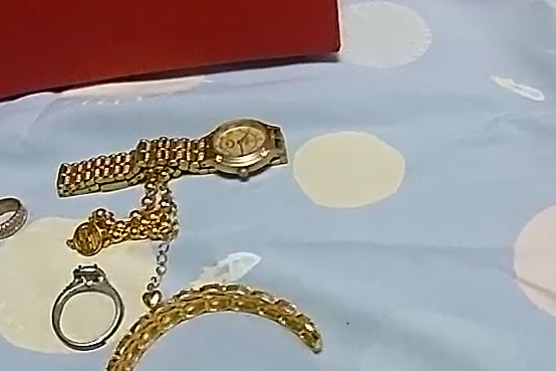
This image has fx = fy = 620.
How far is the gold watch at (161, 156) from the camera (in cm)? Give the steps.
Actual size ≈ 7.6 cm
Opposite edges: (60, 166), (285, 144)
Apparent size = √((285 − 60)² + (166 − 144)²) = 226 px
Depth = focal length × actual size / apparent size = 620 × 7.6 / 226 = 20.8 cm
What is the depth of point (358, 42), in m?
0.23
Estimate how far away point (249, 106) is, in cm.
20.9
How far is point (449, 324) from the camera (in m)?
0.15
